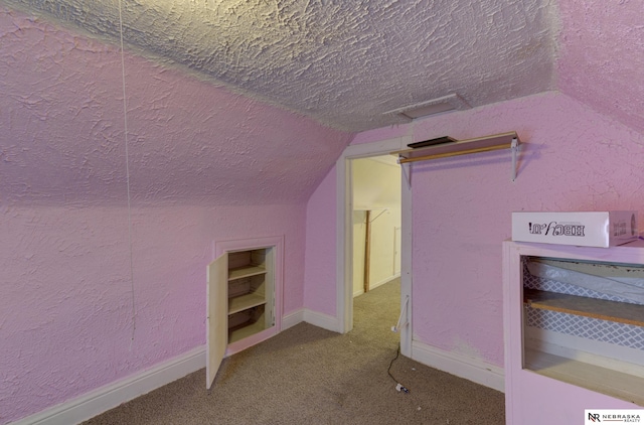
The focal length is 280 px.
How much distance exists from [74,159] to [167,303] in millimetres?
1082

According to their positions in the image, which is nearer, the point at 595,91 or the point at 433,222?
the point at 595,91

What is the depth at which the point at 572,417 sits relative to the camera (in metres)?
1.13

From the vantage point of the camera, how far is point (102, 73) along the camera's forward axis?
3.88ft

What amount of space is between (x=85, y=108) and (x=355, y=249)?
10.6 feet

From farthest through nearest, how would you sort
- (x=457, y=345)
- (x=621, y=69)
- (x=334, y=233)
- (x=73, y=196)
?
(x=334, y=233)
(x=457, y=345)
(x=73, y=196)
(x=621, y=69)

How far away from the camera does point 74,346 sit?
5.20 feet

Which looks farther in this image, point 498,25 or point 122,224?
point 122,224

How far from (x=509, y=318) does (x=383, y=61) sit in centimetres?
132

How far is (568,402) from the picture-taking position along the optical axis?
1142 mm

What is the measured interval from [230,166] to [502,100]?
1871 millimetres

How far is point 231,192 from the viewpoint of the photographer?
2.24 metres

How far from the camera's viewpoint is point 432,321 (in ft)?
7.07

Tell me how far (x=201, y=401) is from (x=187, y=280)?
792 millimetres

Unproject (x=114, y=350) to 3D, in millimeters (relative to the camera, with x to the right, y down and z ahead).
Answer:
(-1281, 853, 1725)

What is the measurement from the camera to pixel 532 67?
1.37m

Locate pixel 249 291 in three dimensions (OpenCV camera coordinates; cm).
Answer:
(-76, 82, 291)

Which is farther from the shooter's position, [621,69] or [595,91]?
[595,91]

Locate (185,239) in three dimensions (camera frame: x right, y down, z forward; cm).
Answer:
(-100, 20, 206)

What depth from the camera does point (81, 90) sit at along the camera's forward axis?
1181 mm

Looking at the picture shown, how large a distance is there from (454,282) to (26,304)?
2560mm

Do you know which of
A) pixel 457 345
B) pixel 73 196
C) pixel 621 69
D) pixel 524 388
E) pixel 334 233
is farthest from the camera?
pixel 334 233

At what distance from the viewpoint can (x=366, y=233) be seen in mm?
4055
